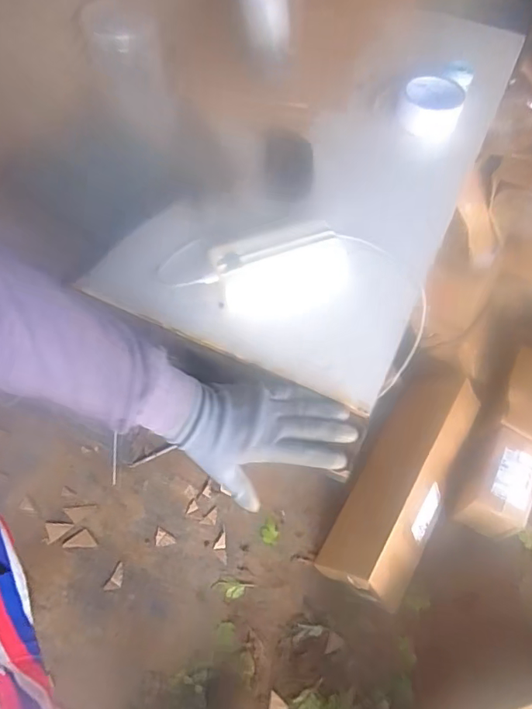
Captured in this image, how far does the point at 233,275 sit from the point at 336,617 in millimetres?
848

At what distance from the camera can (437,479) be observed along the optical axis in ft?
3.837

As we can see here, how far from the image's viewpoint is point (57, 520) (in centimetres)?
116.6

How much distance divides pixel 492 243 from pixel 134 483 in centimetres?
101.0

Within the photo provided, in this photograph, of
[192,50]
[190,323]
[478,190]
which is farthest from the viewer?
[478,190]

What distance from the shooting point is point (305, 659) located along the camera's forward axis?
1020 mm

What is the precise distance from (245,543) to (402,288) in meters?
0.809

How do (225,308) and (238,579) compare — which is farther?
(238,579)

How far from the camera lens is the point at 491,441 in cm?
119.3

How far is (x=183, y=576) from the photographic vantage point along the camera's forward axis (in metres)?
1.129

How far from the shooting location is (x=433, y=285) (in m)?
1.187

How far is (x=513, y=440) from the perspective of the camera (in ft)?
3.833

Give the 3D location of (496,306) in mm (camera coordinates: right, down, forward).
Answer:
(533, -110, 1134)

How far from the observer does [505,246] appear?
1066 mm

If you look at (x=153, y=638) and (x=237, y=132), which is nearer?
(x=237, y=132)

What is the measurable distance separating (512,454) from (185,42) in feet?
3.515

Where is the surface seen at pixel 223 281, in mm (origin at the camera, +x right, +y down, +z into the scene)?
(-48, -82, 554)

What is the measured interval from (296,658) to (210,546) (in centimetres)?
29.6

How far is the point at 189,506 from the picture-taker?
3.955ft

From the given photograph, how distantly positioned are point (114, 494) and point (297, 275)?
2.911 ft

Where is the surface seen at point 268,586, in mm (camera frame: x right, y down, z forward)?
(6, 519, 1096)

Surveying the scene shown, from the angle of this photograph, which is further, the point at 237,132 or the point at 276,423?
the point at 237,132

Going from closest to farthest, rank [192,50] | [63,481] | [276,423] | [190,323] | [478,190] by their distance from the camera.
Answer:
[276,423]
[190,323]
[192,50]
[478,190]
[63,481]
